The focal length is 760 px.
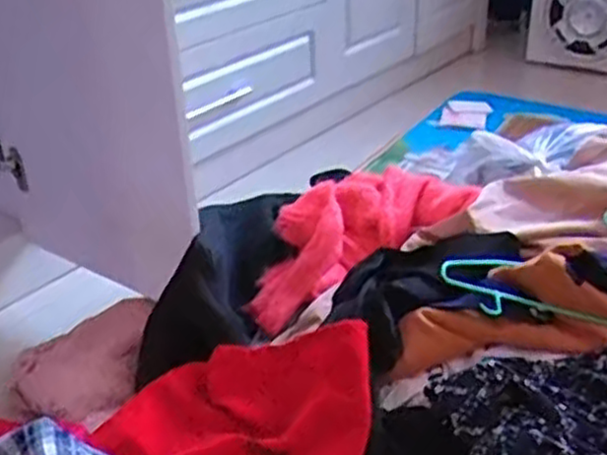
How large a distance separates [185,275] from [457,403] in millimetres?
326

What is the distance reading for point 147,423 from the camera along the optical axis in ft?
2.603

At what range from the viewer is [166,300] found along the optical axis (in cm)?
85.9

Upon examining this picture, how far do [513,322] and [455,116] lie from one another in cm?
109.7

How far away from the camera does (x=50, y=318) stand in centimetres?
109.2

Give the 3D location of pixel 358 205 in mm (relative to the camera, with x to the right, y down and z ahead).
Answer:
(75, -30, 1042)

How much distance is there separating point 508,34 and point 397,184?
142.2 cm

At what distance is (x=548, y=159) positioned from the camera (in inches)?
45.59

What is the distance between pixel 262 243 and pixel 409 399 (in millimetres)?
376

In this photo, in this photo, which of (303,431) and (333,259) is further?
(333,259)

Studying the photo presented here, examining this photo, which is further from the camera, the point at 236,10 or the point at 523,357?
the point at 236,10

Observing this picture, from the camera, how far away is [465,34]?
2271 mm

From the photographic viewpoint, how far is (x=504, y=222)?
948 millimetres

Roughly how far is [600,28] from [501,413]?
167.7 cm

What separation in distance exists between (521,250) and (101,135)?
52.2cm

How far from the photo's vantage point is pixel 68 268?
109.4 centimetres

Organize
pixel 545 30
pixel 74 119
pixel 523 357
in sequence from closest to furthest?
pixel 523 357
pixel 74 119
pixel 545 30

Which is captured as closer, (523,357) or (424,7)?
(523,357)

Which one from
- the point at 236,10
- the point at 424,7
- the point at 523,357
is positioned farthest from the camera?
the point at 424,7

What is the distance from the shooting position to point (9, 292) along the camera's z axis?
1.174 m

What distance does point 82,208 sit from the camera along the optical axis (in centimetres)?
101.4

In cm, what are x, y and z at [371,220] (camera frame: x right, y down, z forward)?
(9.3, -1.0, 103.3)

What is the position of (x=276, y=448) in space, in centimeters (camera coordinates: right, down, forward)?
(-2.7, 21.9, 75.5)
